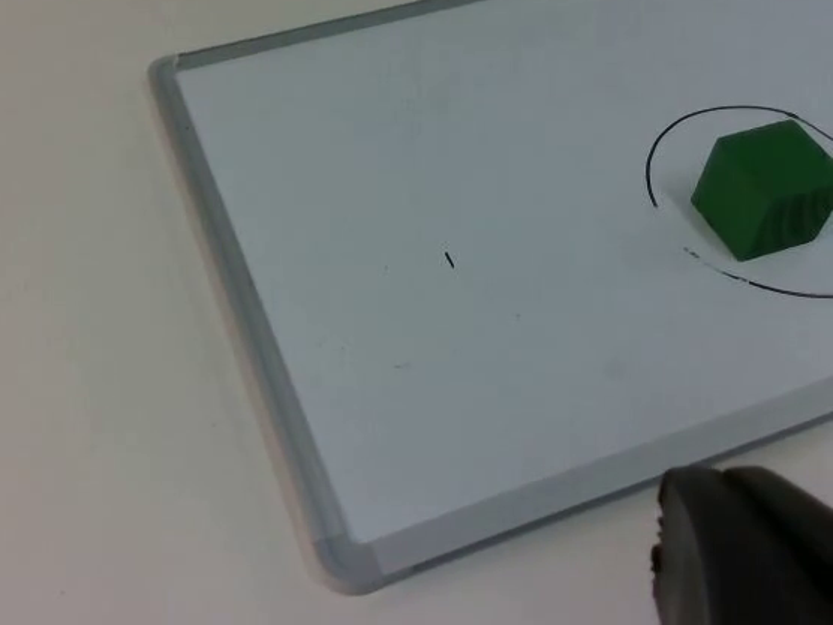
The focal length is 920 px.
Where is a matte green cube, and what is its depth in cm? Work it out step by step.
Pixel: (764, 189)
Opposite edges: (748, 131), (781, 249)
Size in the image = √((781 - 748)² + (249 - 131)²) = 123 px
Real size ≈ 6.7 cm
Distance from the camera = focal length × real size / size in the image = 920 × 6.7 / 123 = 50.1 cm
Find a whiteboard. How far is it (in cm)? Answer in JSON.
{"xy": [495, 340], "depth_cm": 47.1}
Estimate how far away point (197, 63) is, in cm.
62.6
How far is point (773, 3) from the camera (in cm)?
66.7
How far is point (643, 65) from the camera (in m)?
0.620
